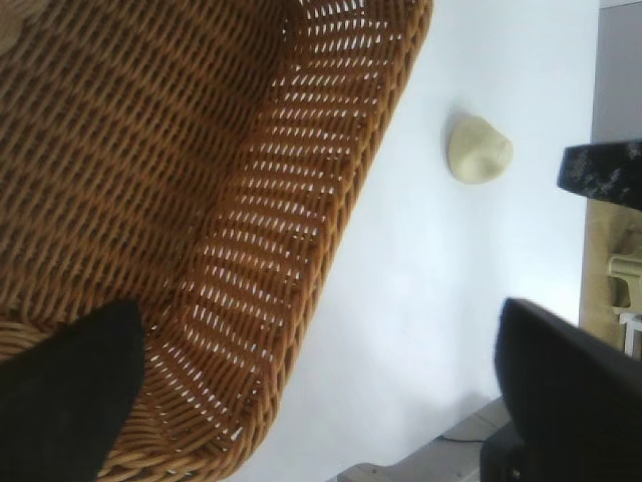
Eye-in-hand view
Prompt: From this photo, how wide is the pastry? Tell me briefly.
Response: It measures about 2.2 inches.

